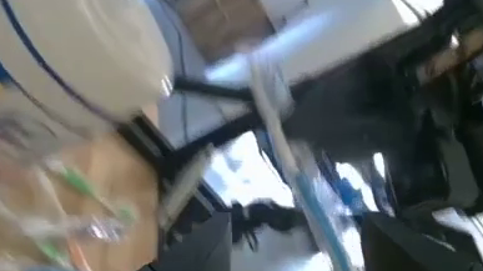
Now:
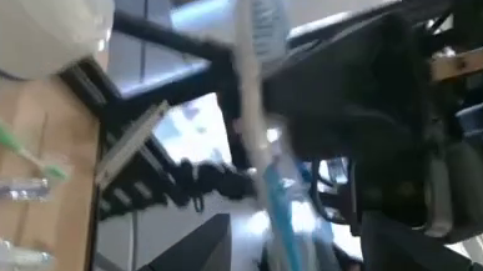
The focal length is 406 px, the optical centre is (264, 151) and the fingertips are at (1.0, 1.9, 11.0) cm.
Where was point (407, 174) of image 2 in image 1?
[427, 159]
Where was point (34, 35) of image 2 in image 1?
[123, 79]
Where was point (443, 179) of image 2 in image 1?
[461, 157]
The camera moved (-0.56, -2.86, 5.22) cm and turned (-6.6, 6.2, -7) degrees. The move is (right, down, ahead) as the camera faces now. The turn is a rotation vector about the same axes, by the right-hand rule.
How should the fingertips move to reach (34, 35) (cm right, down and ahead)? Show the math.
In image 1: (123, 79)
Lens distortion: small
With the camera's turn undone = (123, 79) rotated by (6.6, -6.2, 7) degrees = (80, 4)
Shift in x = 80 - 34 = 46 px
Pixels from centre = 80 - 264 = -184 px
Depth = (focal length * move right - pixels from centre * move ahead) / shift = (406 * (-0.56) - (-184) * 5.22) / 46 = (-227.36 - (-960.48)) / 46 = 733.12 / 46 = 15.9 cm
Right of the camera = (x - centre x) * depth / focal length = (34 - 264) * 15.9 / 406 = -9.0 cm
Down from the camera = (y - centre y) * depth / focal length = (35 - 151) * 15.9 / 406 = -4.5 cm
From the fingertips = (right, down, depth) - fingertips = (-9.0, -4.5, 15.9) - (1.0, 1.9, 11.0) = (-10.0, -6.4, 4.9) cm
Is that point where the fingertips would close? no
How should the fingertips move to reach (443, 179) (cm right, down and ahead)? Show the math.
In image 1: (461, 157)
Lens distortion: small
With the camera's turn undone = (461, 157) rotated by (6.6, -6.2, 7) degrees = (410, 131)
Shift in y = 131 - 179 = -48 px
Pixels from centre = 131 - 151 = -20 px
Depth = (focal length * move down - pixels from centre * move ahead) / shift = (406 * (-2.86) - (-20) * 5.22) / (-48) = (-1161.16 - (-104.4)) / (-48) = -1056.76 / (-48) = 22.0 cm
Right of the camera = (x - centre x) * depth / focal length = (443 - 264) * 22.0 / 406 = 9.7 cm
Down from the camera = (y - centre y) * depth / focal length = (179 - 151) * 22.0 / 406 = 1.5 cm
From the fingertips = (right, down, depth) - fingertips = (9.7, 1.5, 22.0) - (1.0, 1.9, 11.0) = (8.7, -0.4, 11.0) cm
Is that point where the fingertips would close? no
